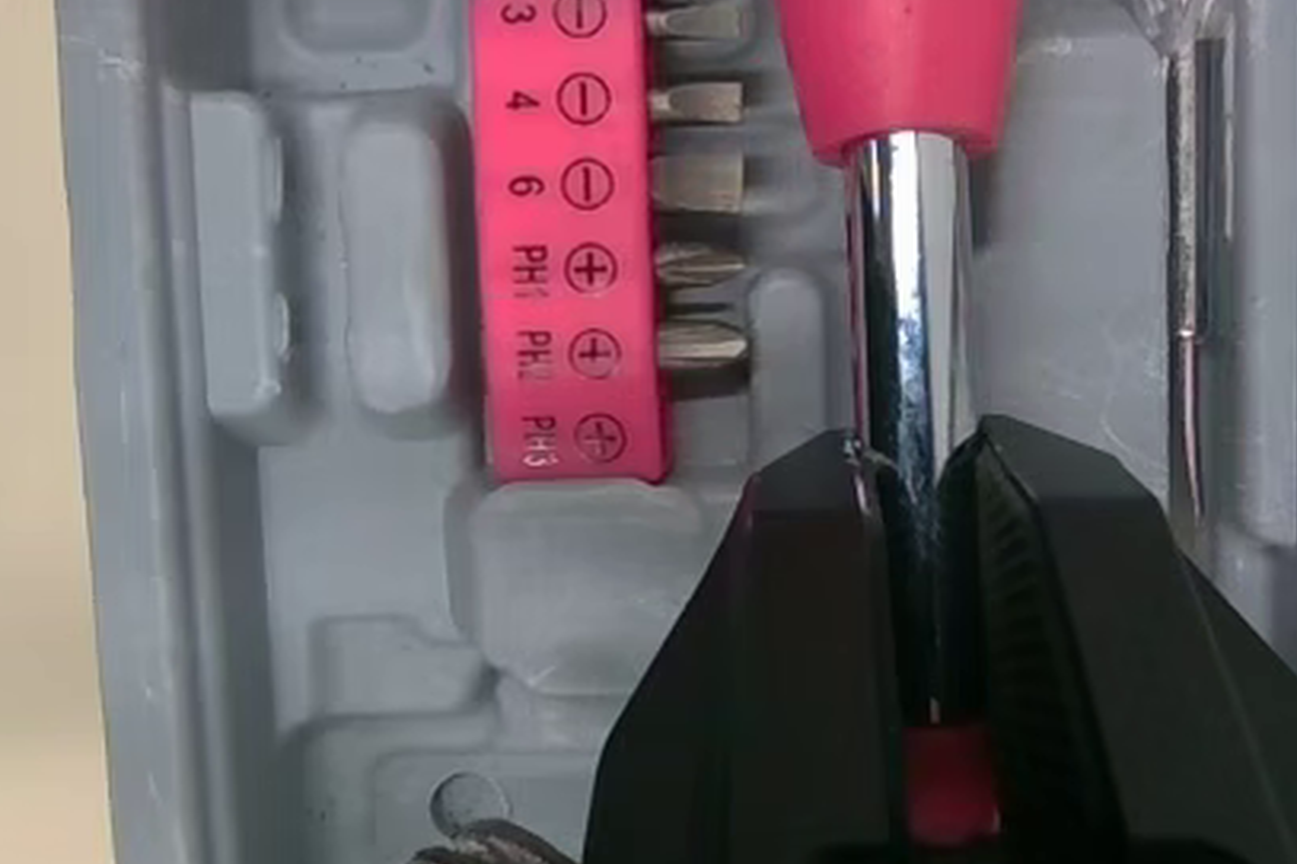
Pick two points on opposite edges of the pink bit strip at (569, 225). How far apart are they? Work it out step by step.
Physical size ≈ 1.7 cm
Opposite edges: (475, 230), (650, 222)
Size in the image = √((650 − 475)² + (230 − 222)²) = 175 px
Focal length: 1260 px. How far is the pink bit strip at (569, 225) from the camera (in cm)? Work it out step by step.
Distance = focal length × physical size ÷ size in the image = 1260 × 1.7 ÷ 175 = 12.2 cm
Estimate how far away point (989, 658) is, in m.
0.083
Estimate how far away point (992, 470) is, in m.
0.089
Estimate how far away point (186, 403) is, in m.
0.122
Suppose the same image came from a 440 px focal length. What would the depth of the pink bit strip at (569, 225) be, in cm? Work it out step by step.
Distance = focal length × physical size ÷ size in the image = 440 × 1.7 ÷ 175 = 4.3 cm
